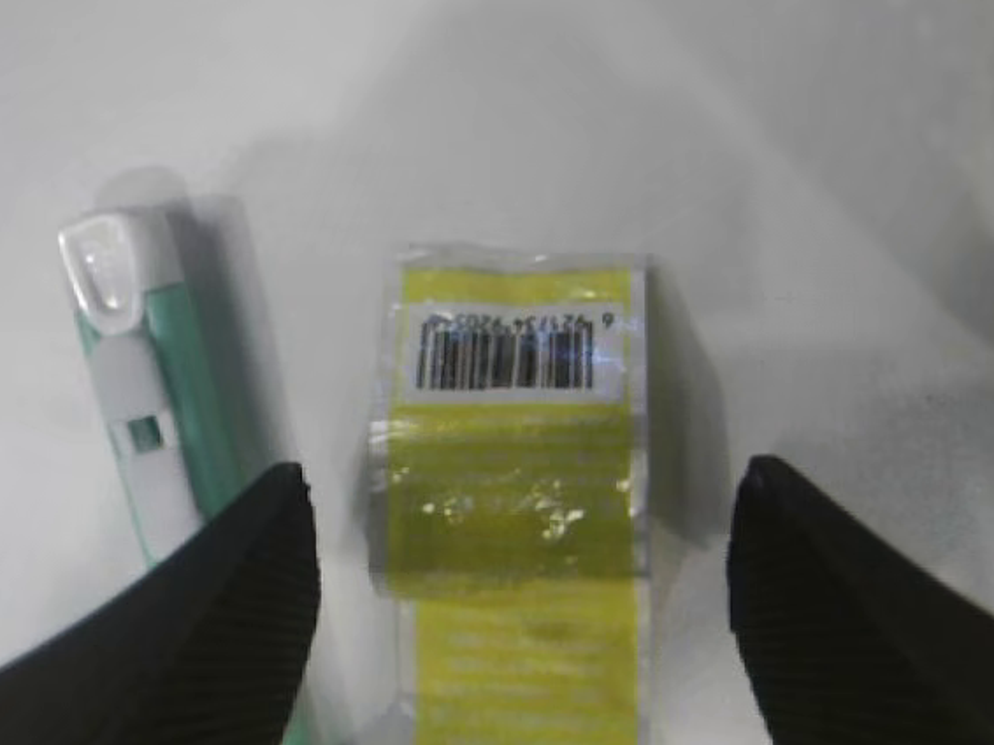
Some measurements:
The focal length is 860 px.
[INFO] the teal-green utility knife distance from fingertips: 5 cm.
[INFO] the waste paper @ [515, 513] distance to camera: 12 cm.
